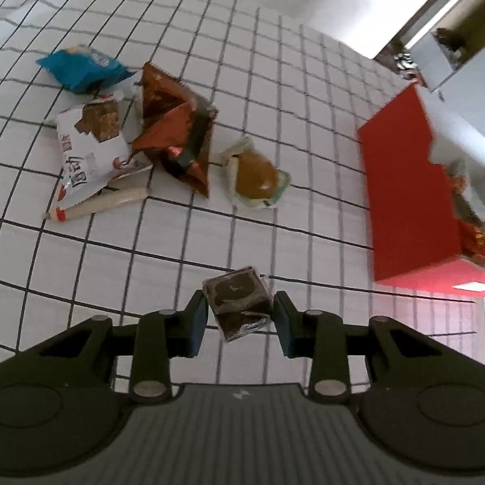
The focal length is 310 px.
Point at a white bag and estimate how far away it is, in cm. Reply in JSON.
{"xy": [92, 143], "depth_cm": 20.8}
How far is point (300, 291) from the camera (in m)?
0.261
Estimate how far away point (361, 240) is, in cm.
30.7
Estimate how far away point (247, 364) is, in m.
0.223
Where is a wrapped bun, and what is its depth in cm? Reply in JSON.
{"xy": [255, 180], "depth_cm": 25.7}
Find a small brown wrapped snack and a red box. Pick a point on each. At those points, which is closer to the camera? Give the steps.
Small brown wrapped snack: pixel (238, 301), depth ≈ 13.8 cm
Red box: pixel (408, 193), depth ≈ 27.1 cm
Comparison: 13.8 < 27.1
Answer: small brown wrapped snack
